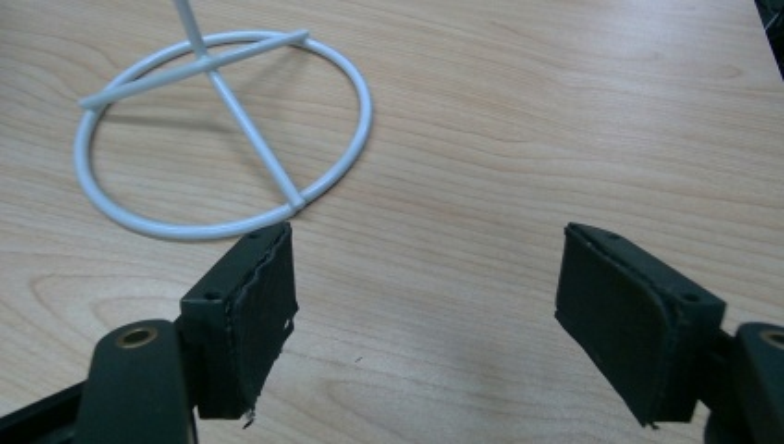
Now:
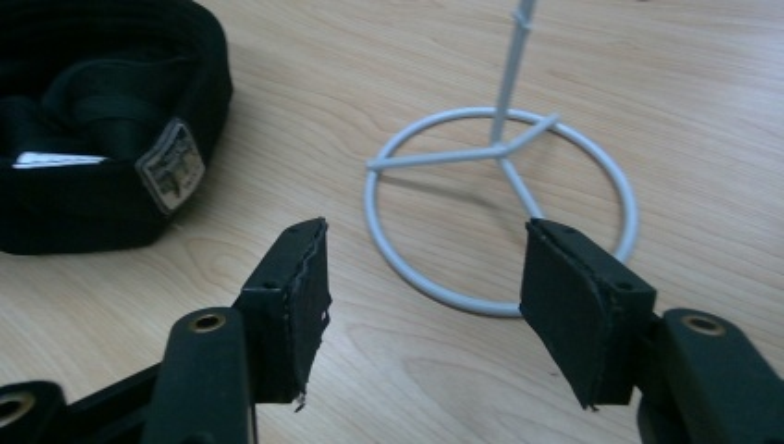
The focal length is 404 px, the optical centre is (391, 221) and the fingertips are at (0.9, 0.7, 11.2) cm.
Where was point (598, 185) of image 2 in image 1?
[343, 96]
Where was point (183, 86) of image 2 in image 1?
out of view
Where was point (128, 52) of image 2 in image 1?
out of view
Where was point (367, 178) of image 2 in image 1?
[82, 118]
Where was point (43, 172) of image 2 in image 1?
out of view
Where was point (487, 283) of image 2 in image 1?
[206, 209]
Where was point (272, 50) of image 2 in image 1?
out of view
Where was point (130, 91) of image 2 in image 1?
out of view
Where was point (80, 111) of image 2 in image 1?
out of view
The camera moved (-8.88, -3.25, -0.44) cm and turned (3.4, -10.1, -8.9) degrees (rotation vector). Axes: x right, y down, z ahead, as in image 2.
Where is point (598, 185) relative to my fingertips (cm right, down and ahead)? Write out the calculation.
Match in image 1: (343, 96)
Lens distortion: small
With the camera's turn undone = (343, 96) rotated by (-3.4, 10.1, 8.9) degrees = (432, 122)
Disparity in x = 432 − 598 = -166 px
Pixels from centre = 432 − 391 = 41 px
Depth = (focal length × move right − pixels from centre × move ahead) / disparity = (404 × (-8.88) − 41 × (-0.44)) / (-166) = (-3587.52 − (-18.04)) / (-166) = -3569.48 / (-166) = 21.5 cm
Right of the camera = (x − centre x) × depth / focal length = (598 − 391) × 21.5 / 404 = 11.0 cm
Down from the camera = (y − centre y) × depth / focal length = (185 − 221) × 21.5 / 404 = -1.9 cm
Offset = (right, down, depth) − fingertips = (11.0, -1.9, 21.5) − (0.9, 0.7, 11.2) = (10.1, -2.6, 10.3) cm
Between the fingers? no
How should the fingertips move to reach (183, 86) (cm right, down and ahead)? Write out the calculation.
Match in image 1: out of view, so can't triangulate
Depth ≈ 23.3 cm
Right of the camera ≈ -12.1 cm
Down from the camera ≈ -7.9 cm
Offset = (right, down, depth) − fingertips = (-12.1, -7.9, 23.3) − (0.9, 0.7, 11.2) = (-13.0, -8.6, 12.1) cm
Between the fingers? no
